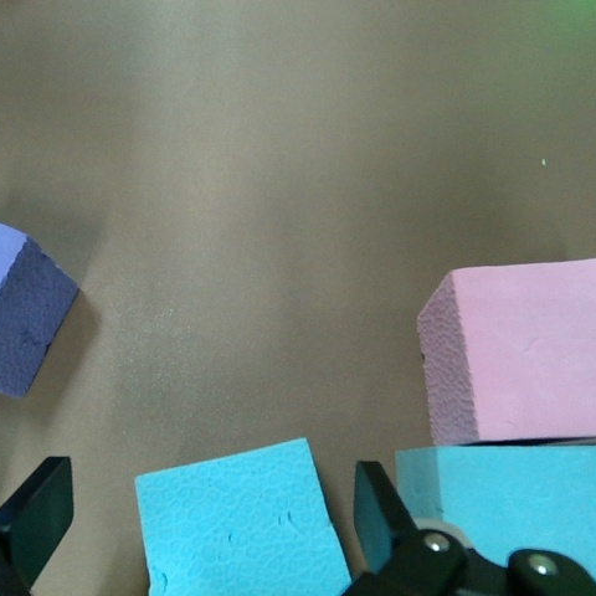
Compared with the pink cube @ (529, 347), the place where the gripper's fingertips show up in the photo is lower.
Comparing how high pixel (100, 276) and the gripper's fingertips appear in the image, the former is higher.
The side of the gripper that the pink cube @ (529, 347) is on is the right.
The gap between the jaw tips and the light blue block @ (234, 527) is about 2 cm.
